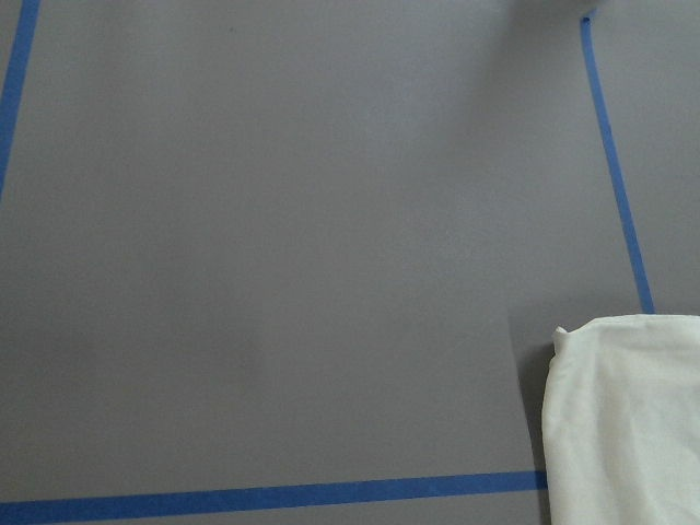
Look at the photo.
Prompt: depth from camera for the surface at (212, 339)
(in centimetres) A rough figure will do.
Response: 27 cm.

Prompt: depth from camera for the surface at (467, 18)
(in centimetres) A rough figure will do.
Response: 39 cm.

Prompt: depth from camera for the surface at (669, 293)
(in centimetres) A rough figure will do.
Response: 35 cm.

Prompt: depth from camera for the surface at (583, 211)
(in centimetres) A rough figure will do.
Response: 35 cm.

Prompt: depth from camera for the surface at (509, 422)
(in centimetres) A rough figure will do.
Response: 29 cm.

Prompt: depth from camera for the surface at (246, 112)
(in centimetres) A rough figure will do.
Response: 32 cm.

